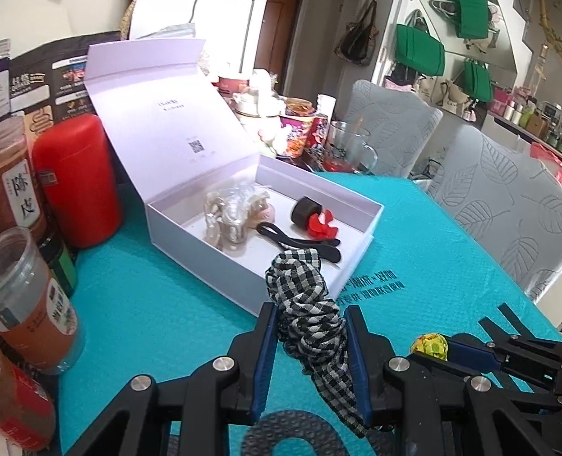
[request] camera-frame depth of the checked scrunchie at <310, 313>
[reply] It's 102mm away.
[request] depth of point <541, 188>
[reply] It's 418mm away.
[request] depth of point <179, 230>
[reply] It's 273mm away.
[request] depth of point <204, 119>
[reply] It's 392mm away.
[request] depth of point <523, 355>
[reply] It's 116mm away.
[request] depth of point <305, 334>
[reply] It's 100mm away.
